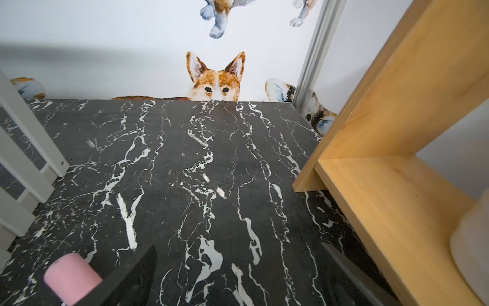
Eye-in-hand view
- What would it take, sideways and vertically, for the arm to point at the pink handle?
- 0.145 m left and 0.065 m down.
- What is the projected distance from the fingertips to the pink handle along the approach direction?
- About 0.023 m.
